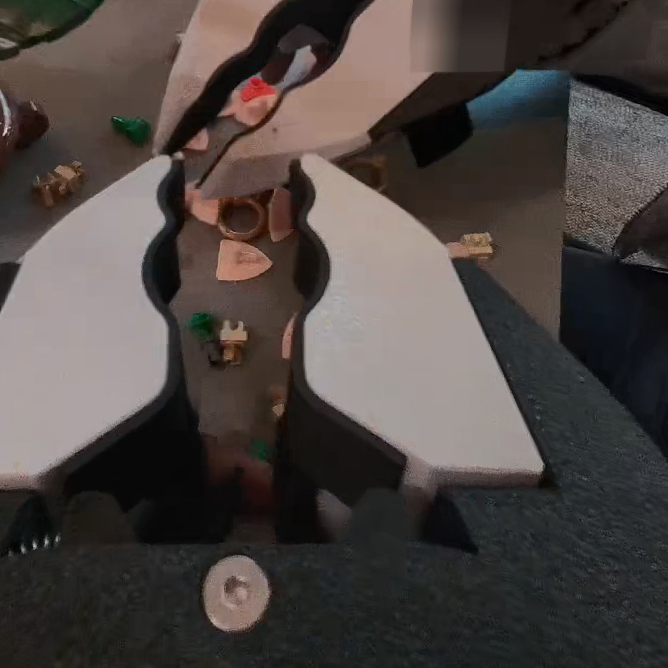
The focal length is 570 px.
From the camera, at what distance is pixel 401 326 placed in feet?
0.281

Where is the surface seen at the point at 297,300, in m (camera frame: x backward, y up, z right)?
(-0.192, 0.013, -0.014)

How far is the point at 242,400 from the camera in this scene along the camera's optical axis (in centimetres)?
17.6

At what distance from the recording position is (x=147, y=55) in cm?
22.4

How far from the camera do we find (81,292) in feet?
0.272

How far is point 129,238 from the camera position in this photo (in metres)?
0.093

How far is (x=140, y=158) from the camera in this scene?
0.664 ft

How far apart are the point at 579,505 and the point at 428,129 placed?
13.8 centimetres

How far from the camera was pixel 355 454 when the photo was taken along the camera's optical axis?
0.244 ft

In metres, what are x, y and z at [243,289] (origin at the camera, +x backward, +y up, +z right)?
(-0.190, 0.017, -0.032)

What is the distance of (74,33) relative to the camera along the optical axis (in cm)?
22.2

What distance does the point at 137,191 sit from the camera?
0.103 m

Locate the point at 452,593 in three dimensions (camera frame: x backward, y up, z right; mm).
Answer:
(-59, -21, 9)
